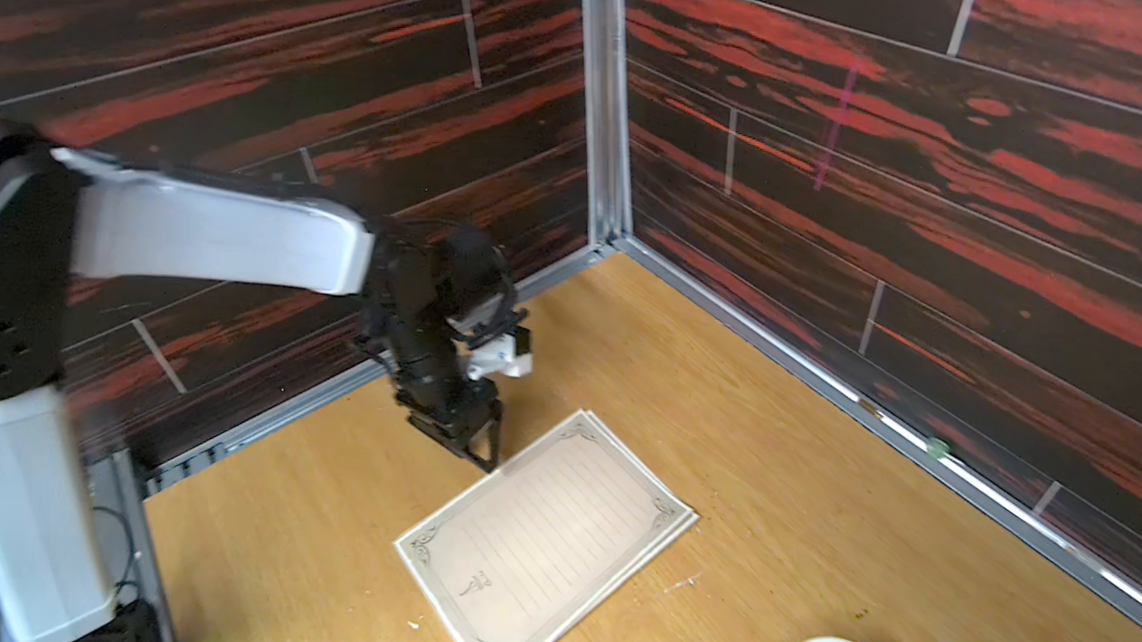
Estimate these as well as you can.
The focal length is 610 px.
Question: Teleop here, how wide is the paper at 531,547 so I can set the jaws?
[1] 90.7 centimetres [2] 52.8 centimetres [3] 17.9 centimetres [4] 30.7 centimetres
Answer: [3]

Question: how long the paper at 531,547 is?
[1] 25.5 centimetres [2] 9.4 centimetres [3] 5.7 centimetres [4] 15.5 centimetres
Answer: [1]

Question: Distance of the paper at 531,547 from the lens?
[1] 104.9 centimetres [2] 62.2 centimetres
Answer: [2]

